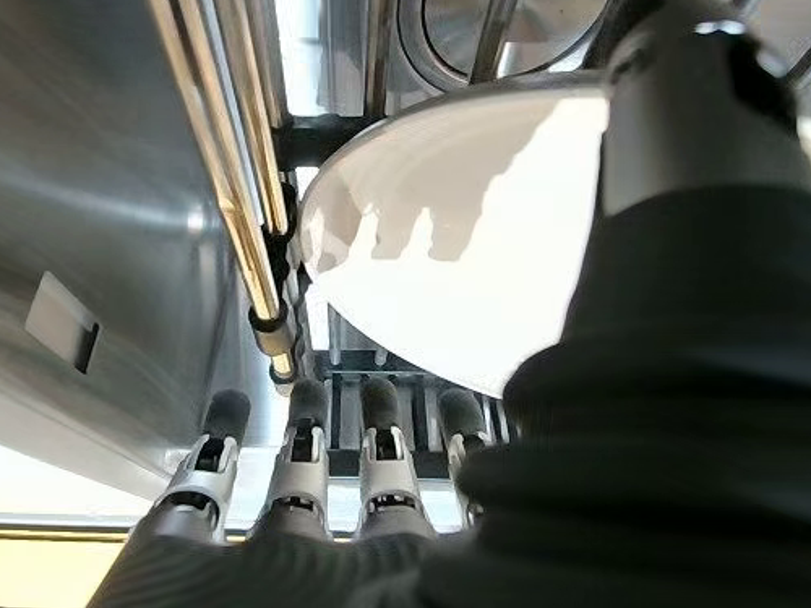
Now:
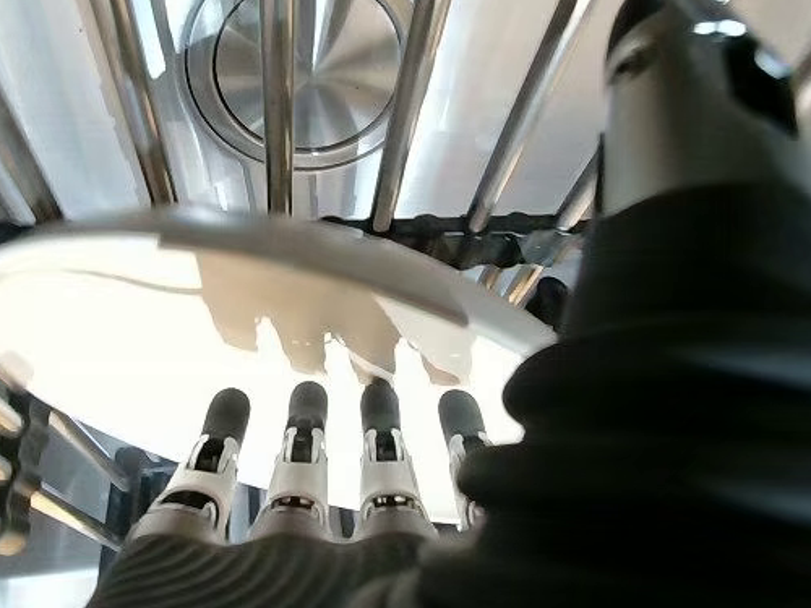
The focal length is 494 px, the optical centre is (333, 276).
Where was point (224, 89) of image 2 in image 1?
[429, 21]
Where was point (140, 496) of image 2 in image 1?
[339, 390]
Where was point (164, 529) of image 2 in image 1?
on the gripper
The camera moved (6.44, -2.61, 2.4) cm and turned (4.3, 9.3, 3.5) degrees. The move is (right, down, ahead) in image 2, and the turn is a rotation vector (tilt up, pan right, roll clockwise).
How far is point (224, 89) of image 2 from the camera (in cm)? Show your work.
Match in image 1: (429, 21)
Lens distortion: small
Without the rotation = (429, 21) rotated by (-4.3, -9.3, -3.5) degrees = (332, 67)
Shift in x = 332 - 224 = 108 px
Pixels from centre = 332 - 333 = -1 px
Depth = (focal length * move right - pixels from centre * move ahead) / shift = (494 * 6.44 - (-1) * 2.4) / 108 = (3181.36 - (-2.4)) / 108 = 3183.76 / 108 = 29.5 cm
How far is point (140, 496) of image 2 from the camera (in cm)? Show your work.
Match in image 1: (339, 390)
Lens distortion: small
Without the rotation = (339, 390) rotated by (-4.3, -9.3, -3.5) degrees = (266, 433)
Shift in x = 266 - 140 = 126 px
Pixels from centre = 266 - 333 = -67 px
Depth = (focal length * move right - pixels from centre * move ahead) / shift = (494 * 6.44 - (-67) * 2.4) / 126 = (3181.36 - (-160.8)) / 126 = 3342.16 / 126 = 26.5 cm
